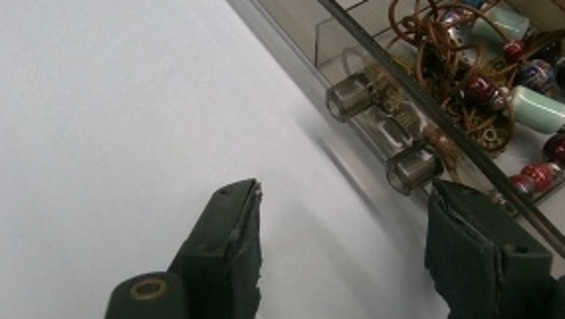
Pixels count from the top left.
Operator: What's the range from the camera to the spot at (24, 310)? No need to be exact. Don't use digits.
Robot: ten centimetres
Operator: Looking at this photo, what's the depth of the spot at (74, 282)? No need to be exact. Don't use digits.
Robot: eleven centimetres
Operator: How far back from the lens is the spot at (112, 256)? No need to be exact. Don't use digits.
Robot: eleven centimetres
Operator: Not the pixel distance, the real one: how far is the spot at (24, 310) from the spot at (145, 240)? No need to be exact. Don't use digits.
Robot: three centimetres
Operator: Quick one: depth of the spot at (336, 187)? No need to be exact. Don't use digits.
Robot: twelve centimetres
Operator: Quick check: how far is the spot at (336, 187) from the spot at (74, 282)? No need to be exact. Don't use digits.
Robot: seven centimetres
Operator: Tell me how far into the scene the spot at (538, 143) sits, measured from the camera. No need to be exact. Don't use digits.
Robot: eleven centimetres
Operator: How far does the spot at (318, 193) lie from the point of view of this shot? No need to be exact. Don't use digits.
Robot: twelve centimetres
